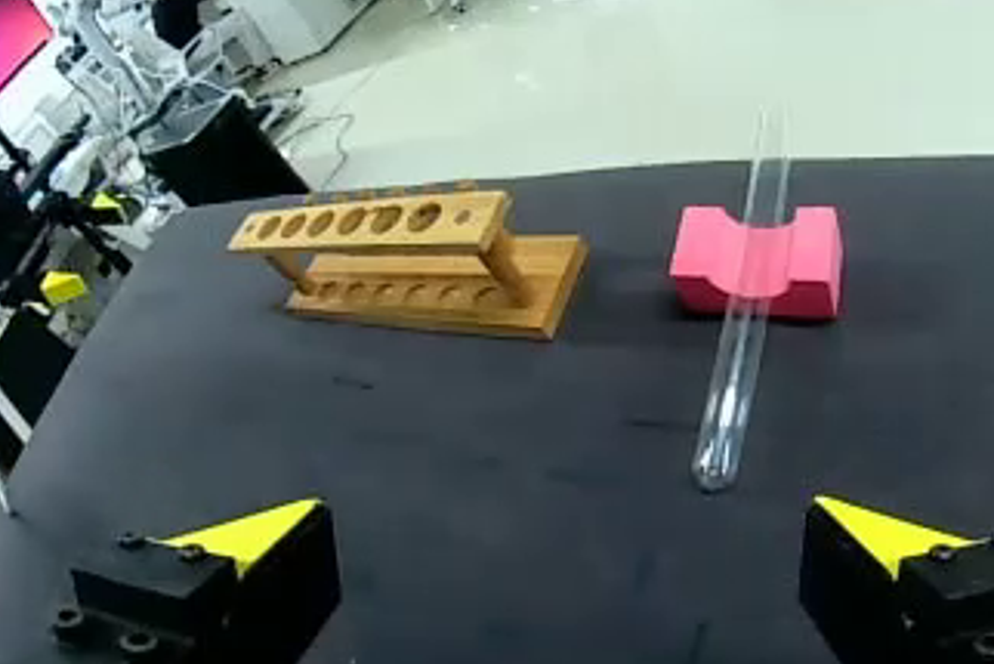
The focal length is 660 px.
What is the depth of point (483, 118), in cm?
219.8
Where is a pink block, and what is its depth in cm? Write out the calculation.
Location: (794, 257)
Opposite edges: (671, 264), (841, 264)
Span in the image = 841 - 671 = 170 px
Real span ≈ 8.3 cm
Depth = focal length × real span / span in the image = 660 × 8.3 / 170 = 32.2 cm
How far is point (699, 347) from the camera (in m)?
0.33
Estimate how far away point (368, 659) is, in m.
0.28
